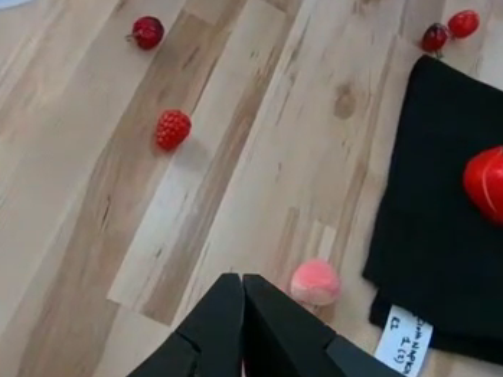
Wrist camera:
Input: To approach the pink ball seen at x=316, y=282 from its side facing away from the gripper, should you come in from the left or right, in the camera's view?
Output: Right
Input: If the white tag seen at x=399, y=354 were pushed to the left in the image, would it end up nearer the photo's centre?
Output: Yes
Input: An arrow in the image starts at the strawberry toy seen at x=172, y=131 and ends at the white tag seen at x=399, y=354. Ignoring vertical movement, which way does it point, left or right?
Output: Right
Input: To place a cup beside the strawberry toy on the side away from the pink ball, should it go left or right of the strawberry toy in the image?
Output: Left
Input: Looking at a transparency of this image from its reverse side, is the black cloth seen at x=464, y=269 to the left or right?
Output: Left
